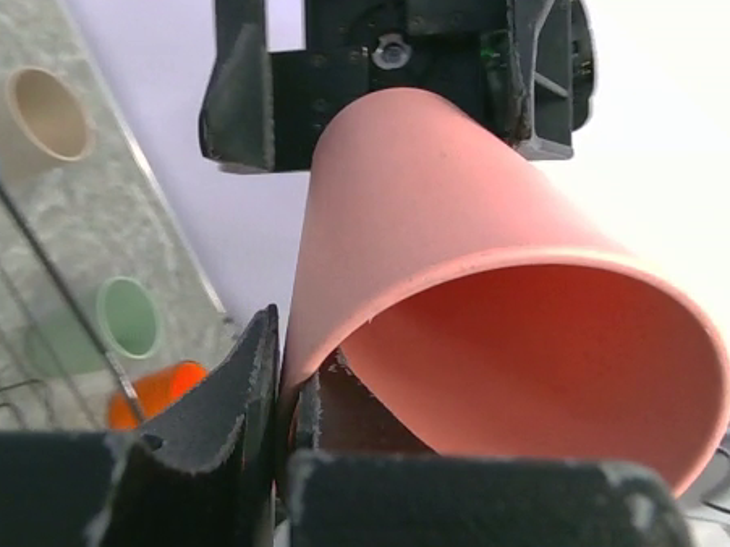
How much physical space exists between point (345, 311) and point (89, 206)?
2.289ft

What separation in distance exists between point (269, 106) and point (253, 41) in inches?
1.16

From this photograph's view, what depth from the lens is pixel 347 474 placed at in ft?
0.11

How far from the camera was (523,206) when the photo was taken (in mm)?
114

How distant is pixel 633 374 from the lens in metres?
0.14

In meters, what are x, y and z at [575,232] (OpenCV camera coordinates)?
(0.034, -0.007, 0.105)

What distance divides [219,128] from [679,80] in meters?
0.75

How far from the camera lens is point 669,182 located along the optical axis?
829mm

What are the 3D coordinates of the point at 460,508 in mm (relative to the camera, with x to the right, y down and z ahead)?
(5, 12, 32)

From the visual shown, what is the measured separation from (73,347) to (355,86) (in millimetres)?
413

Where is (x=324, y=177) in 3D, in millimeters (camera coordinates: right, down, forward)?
(-12, -27, 177)

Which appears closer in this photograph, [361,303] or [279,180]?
[361,303]

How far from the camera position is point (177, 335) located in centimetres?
79.3

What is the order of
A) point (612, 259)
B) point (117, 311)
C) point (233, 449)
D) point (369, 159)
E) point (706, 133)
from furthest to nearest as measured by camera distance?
point (706, 133), point (117, 311), point (369, 159), point (612, 259), point (233, 449)

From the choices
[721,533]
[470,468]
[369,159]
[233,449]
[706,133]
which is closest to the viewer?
[470,468]

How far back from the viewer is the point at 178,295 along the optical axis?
0.82m

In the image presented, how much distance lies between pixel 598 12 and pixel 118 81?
0.64 metres

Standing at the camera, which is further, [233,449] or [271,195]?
[271,195]

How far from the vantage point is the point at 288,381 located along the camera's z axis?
0.10 m

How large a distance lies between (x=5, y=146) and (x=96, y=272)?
0.722 ft

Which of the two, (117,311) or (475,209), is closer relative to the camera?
(475,209)

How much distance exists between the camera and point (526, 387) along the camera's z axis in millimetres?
166

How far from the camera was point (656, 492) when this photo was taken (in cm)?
3.4
